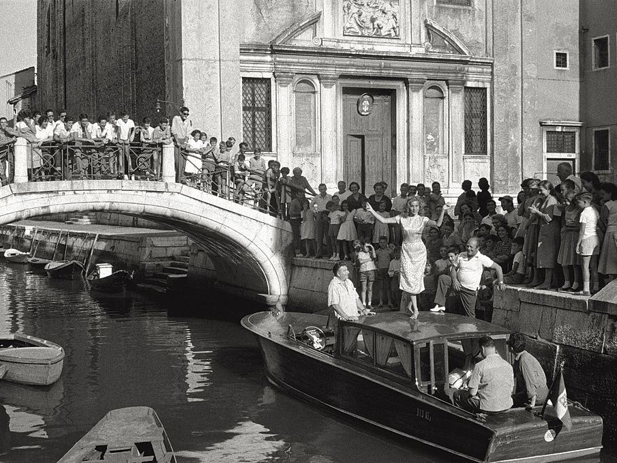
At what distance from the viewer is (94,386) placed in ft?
42.3

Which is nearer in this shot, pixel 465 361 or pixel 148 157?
pixel 465 361

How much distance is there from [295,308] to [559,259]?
7.93 metres

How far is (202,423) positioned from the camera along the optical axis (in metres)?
10.9

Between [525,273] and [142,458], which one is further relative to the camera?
[525,273]

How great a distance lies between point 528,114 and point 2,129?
12911mm

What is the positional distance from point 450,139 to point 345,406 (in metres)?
12.5

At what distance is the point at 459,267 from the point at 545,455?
3655mm

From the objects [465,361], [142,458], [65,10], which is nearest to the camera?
[142,458]

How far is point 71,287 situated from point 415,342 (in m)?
17.8

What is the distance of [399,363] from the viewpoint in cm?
952

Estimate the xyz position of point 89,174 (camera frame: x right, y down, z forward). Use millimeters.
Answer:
(-4073, -1053, 16558)

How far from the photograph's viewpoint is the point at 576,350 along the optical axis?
1059 centimetres

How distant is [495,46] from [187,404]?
544 inches

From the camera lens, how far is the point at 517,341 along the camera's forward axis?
8831 mm

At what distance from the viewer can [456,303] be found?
12612 mm

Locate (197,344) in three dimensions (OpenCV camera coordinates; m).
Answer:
(-2.01, 2.04, 16.07)

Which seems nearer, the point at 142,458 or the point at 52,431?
the point at 142,458

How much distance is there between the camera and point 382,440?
991 centimetres

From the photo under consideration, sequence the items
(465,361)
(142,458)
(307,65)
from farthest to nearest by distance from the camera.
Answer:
(307,65), (465,361), (142,458)

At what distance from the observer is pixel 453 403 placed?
350 inches

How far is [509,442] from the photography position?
8361 mm

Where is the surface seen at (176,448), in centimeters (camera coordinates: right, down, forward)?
(-147, 242, 992)
